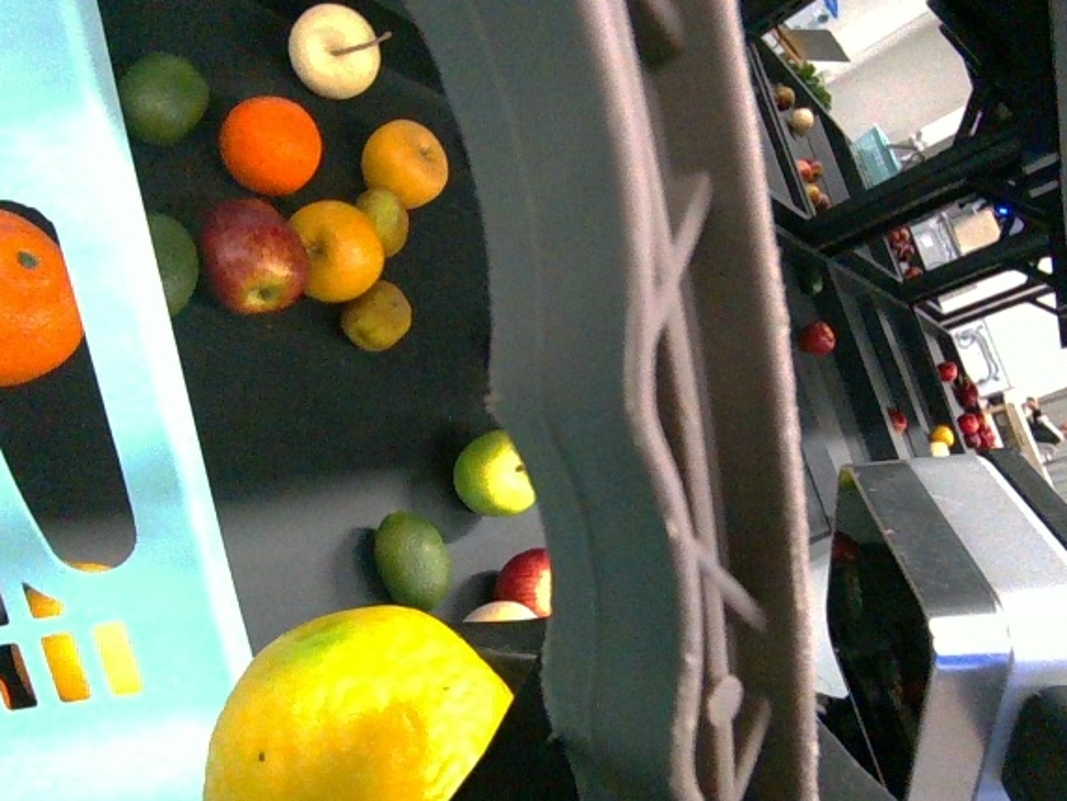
**Question:** Of the statements the orange fruit at [271, 142] is nearer or the lemon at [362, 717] is nearer, regarding closeness to the lens, which one is an error?
**Answer:** the orange fruit is nearer

**Question:** Assuming they are the same real size, which would fill more of this camera's frame, the lemon or the orange fruit at [271, 142]?
**Answer:** the lemon

**Question:** In OpenGL-style texture coordinates with v = 0 at the bottom of the image, which has the greater v, the lemon or the orange fruit at [271, 142]?
**Answer:** the orange fruit

**Question:** Would a gripper entering from the right border of the photo reach the teal basket at [88, 786] sooner than one entering from the left border?
**Answer:** no

